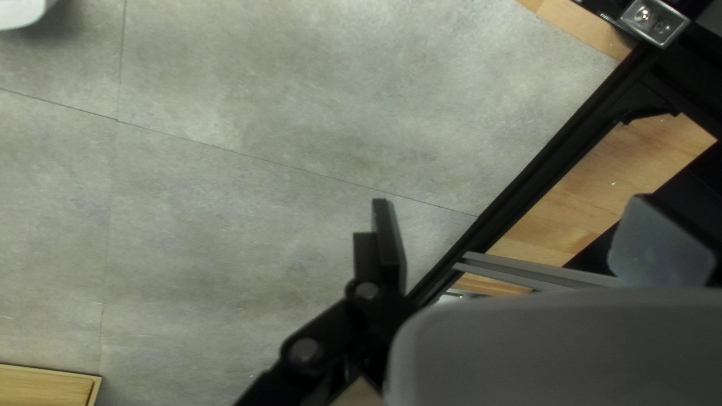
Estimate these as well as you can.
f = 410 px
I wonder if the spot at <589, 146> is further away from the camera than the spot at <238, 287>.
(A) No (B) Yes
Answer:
A
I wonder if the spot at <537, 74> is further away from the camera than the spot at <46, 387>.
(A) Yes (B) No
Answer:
B
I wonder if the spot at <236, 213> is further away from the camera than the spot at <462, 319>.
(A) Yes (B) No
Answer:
A
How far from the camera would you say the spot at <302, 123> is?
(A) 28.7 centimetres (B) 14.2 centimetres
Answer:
A
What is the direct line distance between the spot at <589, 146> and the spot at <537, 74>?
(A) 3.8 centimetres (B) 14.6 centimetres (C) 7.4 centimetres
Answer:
C
